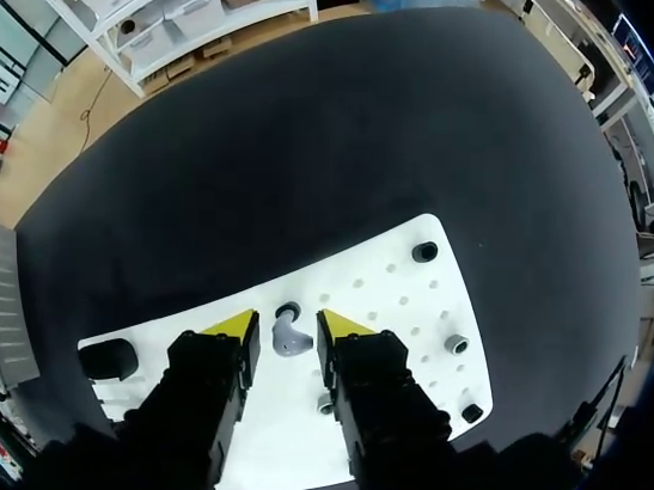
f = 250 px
Q1. Tell me the distance from the camera to the white board located at (391, 300). Roughly is fine.
A1. 5 inches

Q2. Out of pixel (194, 291) and pixel (262, 60), which one is the farther away?
A2. pixel (262, 60)

Q3. For this image, determine the depth of pixel (372, 196). Roughly is fine.
A3. 6 inches

Q4. Checking: how far is pixel (422, 270) from my camera right now? Roughly is fine.
A4. 5 inches

Q5. What's the distance from my viewpoint to pixel (299, 298)? Roughly is fine.
A5. 5 inches

Q6. Give me the depth of pixel (96, 153). Roughly is fine.
A6. 6 inches

Q7. Give me the depth of pixel (309, 398). Roughly is fine.
A7. 5 inches

Q8. I'm wondering how far the white board located at (391, 300) is from pixel (194, 291). Roughly is fine.
A8. 5 inches

